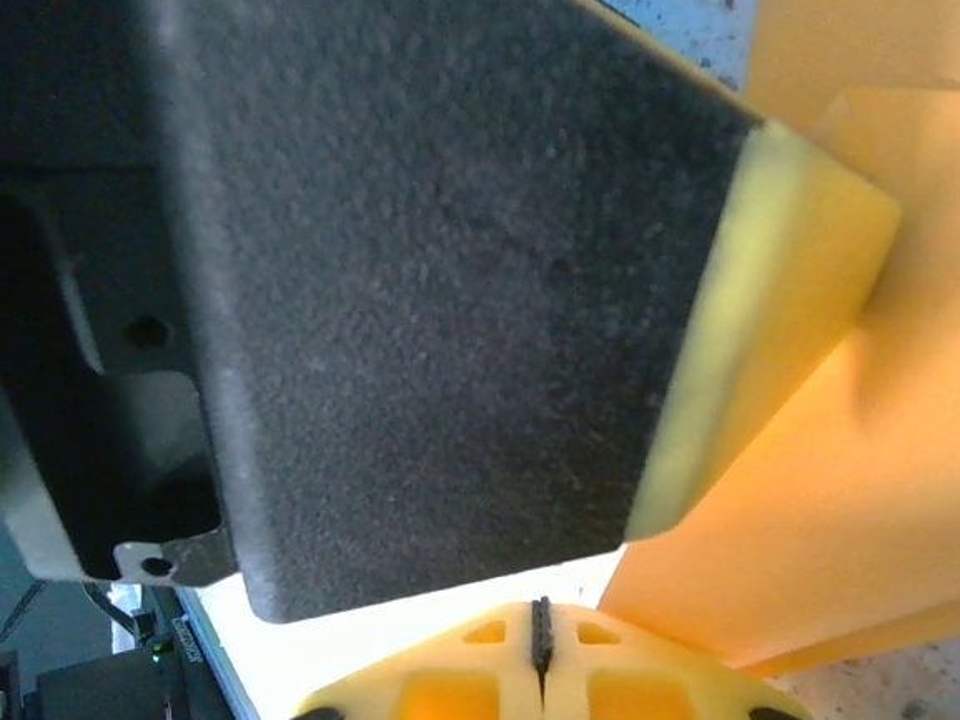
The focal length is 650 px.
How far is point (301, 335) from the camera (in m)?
0.041
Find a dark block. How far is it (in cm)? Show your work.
Position in the image: (433, 291)
Endpoints: (189, 312), (864, 185)
Size in pixels = √((864 - 189)² + (312 - 185)²) = 687 px
Physical size ≈ 4.7 cm
Depth = focal length · physical size / size in pixels = 650 · 4.7 / 687 = 4.4 cm
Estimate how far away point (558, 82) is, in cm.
3.5
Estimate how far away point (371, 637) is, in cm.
17.8
